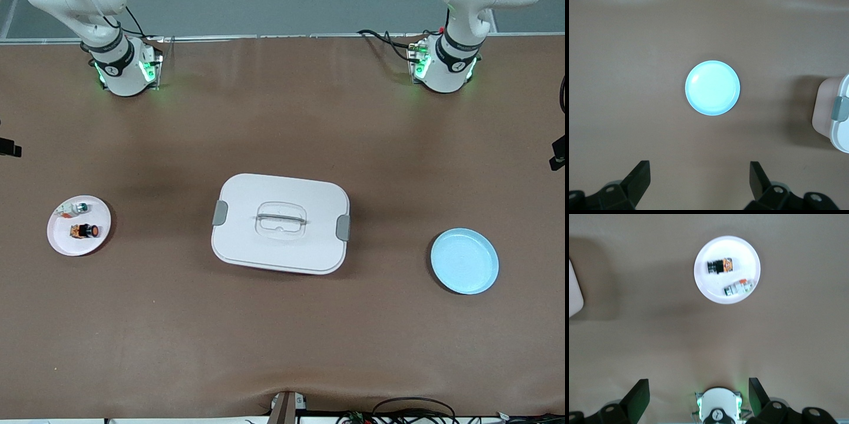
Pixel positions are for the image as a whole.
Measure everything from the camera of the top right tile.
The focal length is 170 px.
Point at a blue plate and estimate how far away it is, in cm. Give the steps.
Position in the image: (712, 88)
Endpoints: (685, 88), (740, 88)
Apparent span = 740 - 685 = 55 px
True span ~ 18.8 cm
Distance from the camera = focal length * true span / apparent span = 170 * 18.8 / 55 = 58.1 cm
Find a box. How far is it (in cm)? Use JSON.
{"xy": [833, 113], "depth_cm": 45.3}
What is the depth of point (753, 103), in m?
0.60
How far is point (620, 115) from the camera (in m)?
0.60
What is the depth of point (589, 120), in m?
0.60
